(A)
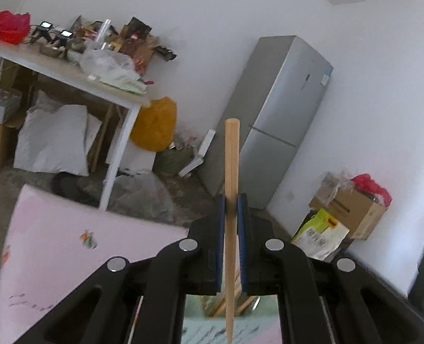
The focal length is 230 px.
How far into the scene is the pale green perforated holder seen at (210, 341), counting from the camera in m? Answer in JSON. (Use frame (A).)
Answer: {"estimate_m": 0.273}
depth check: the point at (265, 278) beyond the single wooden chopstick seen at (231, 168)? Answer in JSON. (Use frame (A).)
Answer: {"estimate": false}
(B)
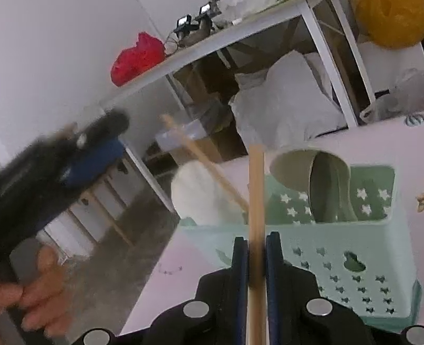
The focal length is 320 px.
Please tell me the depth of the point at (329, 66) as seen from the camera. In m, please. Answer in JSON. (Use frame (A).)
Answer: {"estimate_m": 1.822}
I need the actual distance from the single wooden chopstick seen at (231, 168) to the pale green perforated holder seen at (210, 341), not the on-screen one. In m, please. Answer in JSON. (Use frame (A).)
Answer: {"estimate_m": 0.298}
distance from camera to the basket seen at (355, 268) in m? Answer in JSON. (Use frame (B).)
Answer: {"estimate_m": 0.198}
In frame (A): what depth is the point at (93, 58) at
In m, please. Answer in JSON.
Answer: {"estimate_m": 0.802}
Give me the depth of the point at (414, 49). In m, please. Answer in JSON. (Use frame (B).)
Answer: {"estimate_m": 1.336}
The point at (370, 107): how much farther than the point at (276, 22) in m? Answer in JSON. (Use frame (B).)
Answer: {"estimate_m": 0.297}
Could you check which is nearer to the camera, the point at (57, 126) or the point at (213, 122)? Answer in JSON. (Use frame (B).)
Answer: {"estimate": "point at (213, 122)"}
